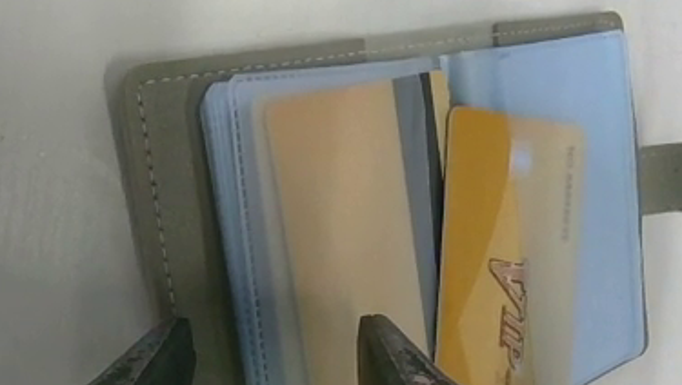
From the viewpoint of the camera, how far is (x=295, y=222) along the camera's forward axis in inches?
6.05

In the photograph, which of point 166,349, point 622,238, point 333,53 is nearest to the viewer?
point 166,349

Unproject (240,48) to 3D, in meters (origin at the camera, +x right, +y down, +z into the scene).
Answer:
(-0.020, -0.029, 0.159)

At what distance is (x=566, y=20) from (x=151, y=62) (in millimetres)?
128

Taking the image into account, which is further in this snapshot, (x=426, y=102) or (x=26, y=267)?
(x=426, y=102)

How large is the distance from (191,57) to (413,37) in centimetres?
6.0

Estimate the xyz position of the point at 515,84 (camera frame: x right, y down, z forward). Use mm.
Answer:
(42, -26, 198)

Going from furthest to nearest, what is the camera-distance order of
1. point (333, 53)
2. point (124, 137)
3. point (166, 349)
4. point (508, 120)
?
1. point (508, 120)
2. point (333, 53)
3. point (124, 137)
4. point (166, 349)

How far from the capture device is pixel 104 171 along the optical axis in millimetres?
141

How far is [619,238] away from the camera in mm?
230

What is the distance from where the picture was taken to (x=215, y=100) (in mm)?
144

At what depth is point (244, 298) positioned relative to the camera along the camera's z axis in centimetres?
14.8

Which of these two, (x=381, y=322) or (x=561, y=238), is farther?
(x=561, y=238)

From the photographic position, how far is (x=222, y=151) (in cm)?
14.5

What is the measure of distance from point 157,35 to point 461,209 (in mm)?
79

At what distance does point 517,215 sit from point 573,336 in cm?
4.3

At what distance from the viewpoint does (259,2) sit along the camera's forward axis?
0.162 m

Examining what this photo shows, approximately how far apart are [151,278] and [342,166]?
0.146 ft

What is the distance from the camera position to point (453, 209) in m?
0.182

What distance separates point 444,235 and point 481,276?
0.053ft

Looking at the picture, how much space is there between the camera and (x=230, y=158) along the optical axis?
0.146 meters

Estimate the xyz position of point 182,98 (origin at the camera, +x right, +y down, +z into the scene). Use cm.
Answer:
(-3.0, -1.8, 14.8)

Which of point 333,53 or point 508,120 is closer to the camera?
point 333,53
